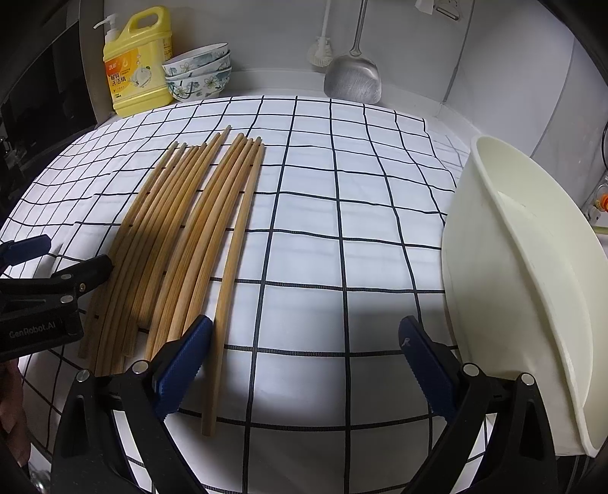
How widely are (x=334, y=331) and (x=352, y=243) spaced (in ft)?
0.206

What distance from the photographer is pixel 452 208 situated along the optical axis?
138mm

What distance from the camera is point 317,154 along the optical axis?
0.211 meters

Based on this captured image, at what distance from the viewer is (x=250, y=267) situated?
13.7cm

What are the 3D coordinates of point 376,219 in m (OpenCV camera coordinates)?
(0.053, -0.030, 0.169)

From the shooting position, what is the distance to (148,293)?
11.3 centimetres

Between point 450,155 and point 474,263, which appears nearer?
point 474,263

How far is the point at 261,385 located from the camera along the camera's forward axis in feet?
0.325

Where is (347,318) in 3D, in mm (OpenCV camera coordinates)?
(23, 32, 124)

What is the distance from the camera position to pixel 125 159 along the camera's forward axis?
0.657ft

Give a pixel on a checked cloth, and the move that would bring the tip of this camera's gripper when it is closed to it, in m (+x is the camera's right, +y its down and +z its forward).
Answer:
(342, 213), offset (0.027, -0.071, 0.040)

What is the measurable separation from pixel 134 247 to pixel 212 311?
0.081m

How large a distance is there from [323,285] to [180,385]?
93 mm

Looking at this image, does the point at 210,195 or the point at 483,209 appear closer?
the point at 483,209

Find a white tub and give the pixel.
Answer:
(532, 266)

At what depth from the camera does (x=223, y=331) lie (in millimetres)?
111

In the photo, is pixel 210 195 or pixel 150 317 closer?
pixel 150 317

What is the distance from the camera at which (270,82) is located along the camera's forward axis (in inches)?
13.62

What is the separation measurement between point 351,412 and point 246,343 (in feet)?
0.209
